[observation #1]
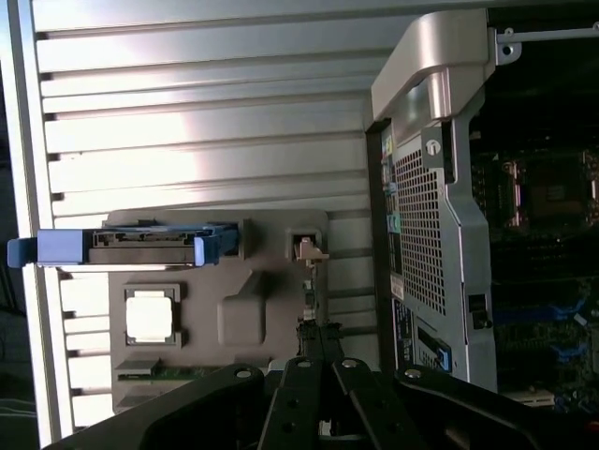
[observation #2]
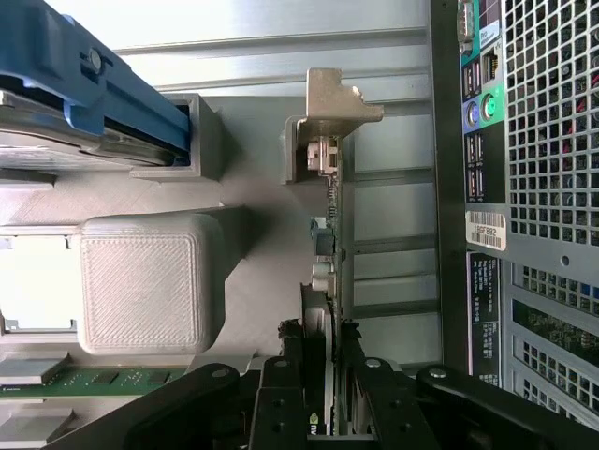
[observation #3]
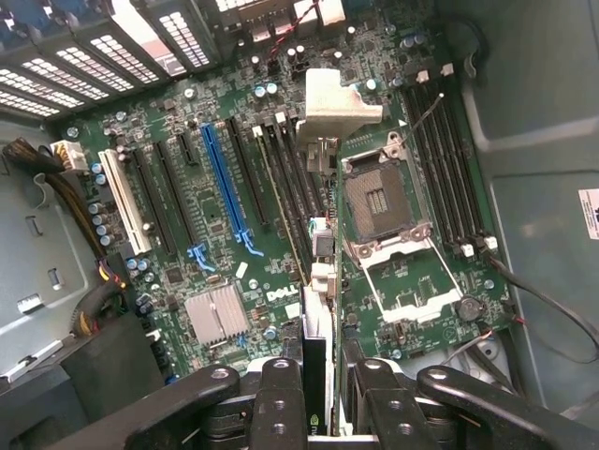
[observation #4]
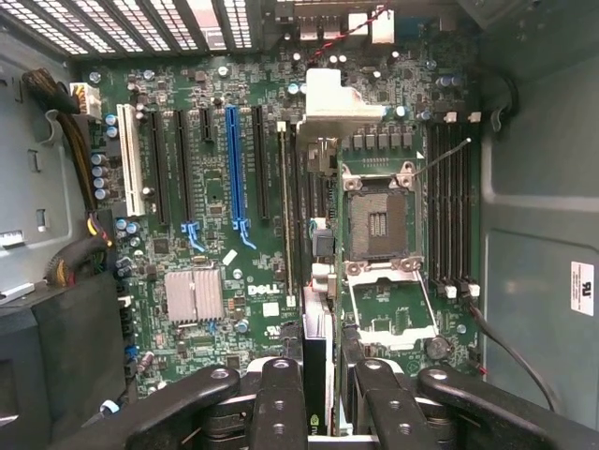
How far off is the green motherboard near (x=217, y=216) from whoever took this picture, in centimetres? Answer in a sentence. Relative to the camera, the green motherboard near (x=217, y=216) sits at a depth of 30.5 cm.
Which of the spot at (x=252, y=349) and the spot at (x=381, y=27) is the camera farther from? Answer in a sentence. Of the spot at (x=252, y=349) and the spot at (x=381, y=27), the one sitting further away is the spot at (x=252, y=349).
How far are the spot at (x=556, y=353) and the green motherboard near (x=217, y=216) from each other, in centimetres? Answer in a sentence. The estimated distance from the green motherboard near (x=217, y=216) to the spot at (x=556, y=353) is 26.4 cm.
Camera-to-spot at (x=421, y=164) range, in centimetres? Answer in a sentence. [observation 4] The spot at (x=421, y=164) lies at roughly 31.1 cm from the camera.
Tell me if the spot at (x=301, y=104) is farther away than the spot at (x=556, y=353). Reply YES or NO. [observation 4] YES
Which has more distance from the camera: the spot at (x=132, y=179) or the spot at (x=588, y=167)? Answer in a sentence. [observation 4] Of the spot at (x=588, y=167) and the spot at (x=132, y=179), the more remote from the camera is the spot at (x=132, y=179).
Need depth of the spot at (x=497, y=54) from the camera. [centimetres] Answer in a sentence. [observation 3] In camera coordinates, the spot at (x=497, y=54) has a depth of 25.4 cm.
